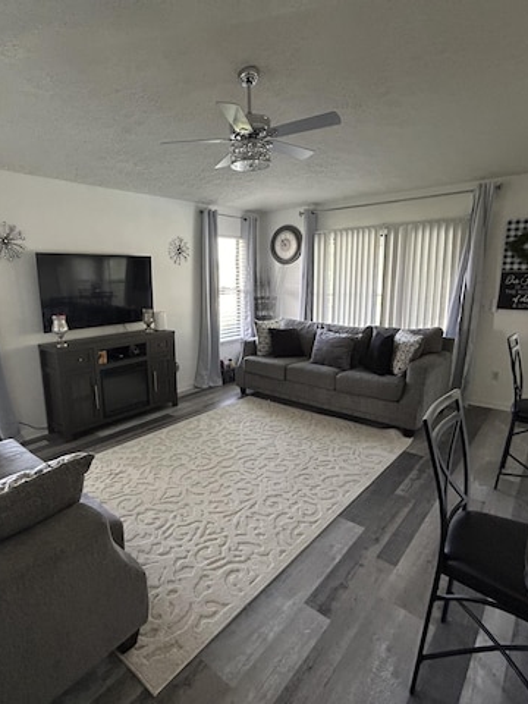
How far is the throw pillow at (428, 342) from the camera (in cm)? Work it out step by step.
Edges: (409, 331), (442, 331)
True size ≈ 33.6 cm
Size in the image = 442 − 409 = 33 px
Focal length ≈ 380 px
Depth = focal length × true size / size in the image = 380 × 33.6 / 33 = 386.9 cm
